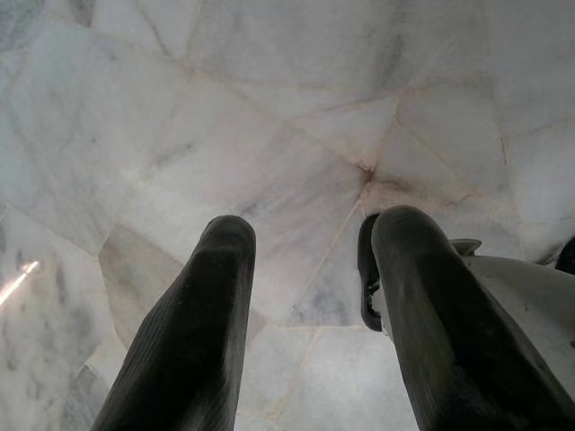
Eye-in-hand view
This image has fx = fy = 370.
**Compute the depth of the pale grey-white marble floor at 269,116 in camera coordinates. Give it in mm. Use a full sentence.**
From the lens, the pale grey-white marble floor at 269,116 is about 649mm away.

**Compute the depth of the point at 176,53 in camera coordinates. Give it in mm. Use a full sentence.**
The range from the camera to the point at 176,53 is 664mm.

**Quick one: depth of the point at 20,209, in mm? Use a full sentence.**
The depth of the point at 20,209 is 740mm.

**From the camera, how far is the point at 302,248, in mm? Use a full sentence.**
Relative to the camera, the point at 302,248 sits at a depth of 658mm.

**What's the as-the-crow-flies distance from the pale grey-white marble floor at 269,116 to the point at 4,237, in mm? Use a full sentence.**
A straight line from the pale grey-white marble floor at 269,116 to the point at 4,237 would be 601mm long.

**Is the camera closer to the point at 256,85 than to the point at 4,237?**
yes

